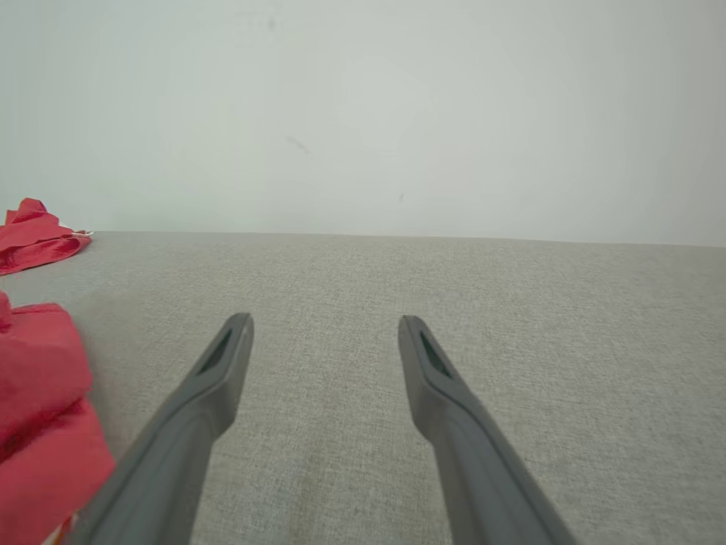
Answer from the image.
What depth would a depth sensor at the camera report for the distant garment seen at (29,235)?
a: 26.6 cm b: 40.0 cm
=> b
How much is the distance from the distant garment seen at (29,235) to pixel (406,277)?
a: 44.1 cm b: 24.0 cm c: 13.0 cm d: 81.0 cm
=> a
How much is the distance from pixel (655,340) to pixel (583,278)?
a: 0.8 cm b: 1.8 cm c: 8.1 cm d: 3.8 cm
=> c
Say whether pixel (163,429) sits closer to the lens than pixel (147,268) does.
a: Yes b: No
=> a
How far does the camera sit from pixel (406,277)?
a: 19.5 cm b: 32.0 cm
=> b
